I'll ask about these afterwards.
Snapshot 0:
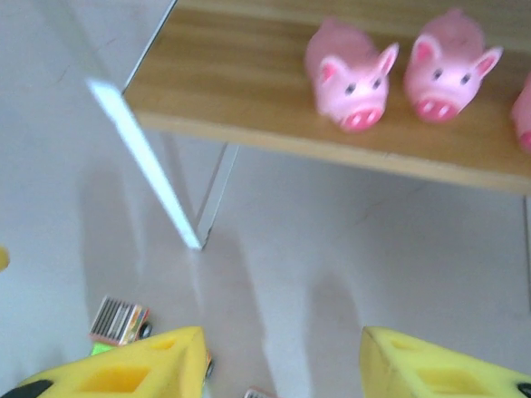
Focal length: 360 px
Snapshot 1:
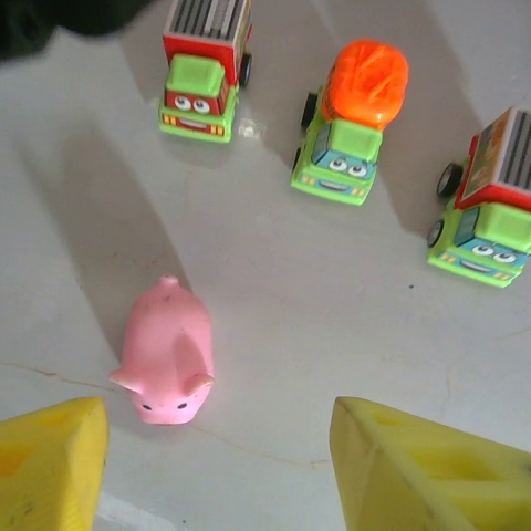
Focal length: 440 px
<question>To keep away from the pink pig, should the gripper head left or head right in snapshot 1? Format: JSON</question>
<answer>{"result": "right"}</answer>
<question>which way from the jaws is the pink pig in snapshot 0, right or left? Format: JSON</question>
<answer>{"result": "right"}</answer>
